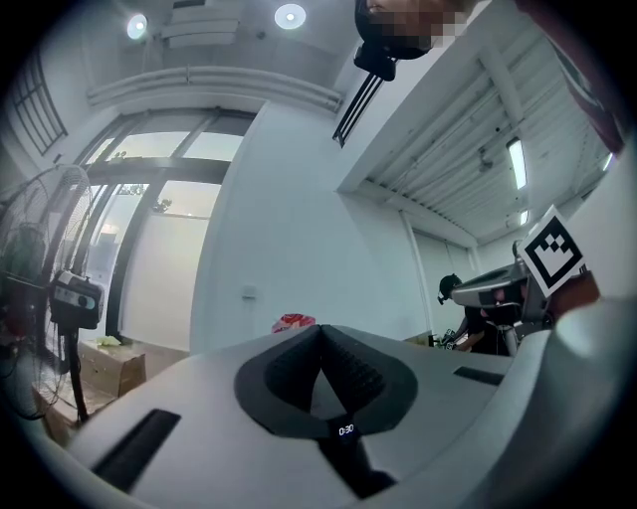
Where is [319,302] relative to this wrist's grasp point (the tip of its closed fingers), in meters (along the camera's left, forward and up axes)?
(-0.006, 1.082, -0.346)

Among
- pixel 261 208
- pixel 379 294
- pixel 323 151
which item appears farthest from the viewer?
pixel 323 151

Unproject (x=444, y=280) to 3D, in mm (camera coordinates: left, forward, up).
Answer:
(-1310, 1284, -281)

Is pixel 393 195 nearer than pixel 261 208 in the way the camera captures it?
No

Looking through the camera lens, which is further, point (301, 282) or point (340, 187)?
point (340, 187)

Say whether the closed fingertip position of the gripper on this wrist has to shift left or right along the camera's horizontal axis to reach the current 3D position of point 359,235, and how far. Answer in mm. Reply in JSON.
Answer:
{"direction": "right", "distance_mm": 455}

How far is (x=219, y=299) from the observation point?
918mm

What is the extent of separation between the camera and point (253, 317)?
966 mm

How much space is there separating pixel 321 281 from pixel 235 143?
94.92 inches

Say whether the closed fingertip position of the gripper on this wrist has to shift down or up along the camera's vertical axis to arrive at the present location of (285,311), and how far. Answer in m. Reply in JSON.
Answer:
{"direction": "down", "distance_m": 0.378}

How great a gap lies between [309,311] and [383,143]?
64.48 inches

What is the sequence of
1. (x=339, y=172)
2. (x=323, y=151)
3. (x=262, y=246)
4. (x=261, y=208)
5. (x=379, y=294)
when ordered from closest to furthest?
(x=262, y=246) → (x=261, y=208) → (x=379, y=294) → (x=339, y=172) → (x=323, y=151)

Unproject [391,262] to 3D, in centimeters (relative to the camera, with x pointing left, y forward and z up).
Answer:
(-88.0, 169.7, -10.9)

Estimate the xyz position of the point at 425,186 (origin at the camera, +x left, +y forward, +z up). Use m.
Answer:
(-1.682, 1.954, 1.063)

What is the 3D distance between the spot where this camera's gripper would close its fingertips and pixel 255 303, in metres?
1.053

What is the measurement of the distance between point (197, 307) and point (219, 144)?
2.324 m

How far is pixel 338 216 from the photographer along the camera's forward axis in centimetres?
160.8

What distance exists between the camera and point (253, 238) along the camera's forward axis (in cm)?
116.6

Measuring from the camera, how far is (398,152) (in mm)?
1503

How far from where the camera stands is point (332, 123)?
2.525 metres

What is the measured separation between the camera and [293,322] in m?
0.631

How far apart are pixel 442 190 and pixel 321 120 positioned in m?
2.582

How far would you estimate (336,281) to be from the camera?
51.87 inches

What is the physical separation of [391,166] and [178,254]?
2.647 metres

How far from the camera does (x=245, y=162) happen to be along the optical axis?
1.394 metres

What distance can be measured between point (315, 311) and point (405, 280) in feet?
4.098

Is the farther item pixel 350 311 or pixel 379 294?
pixel 379 294
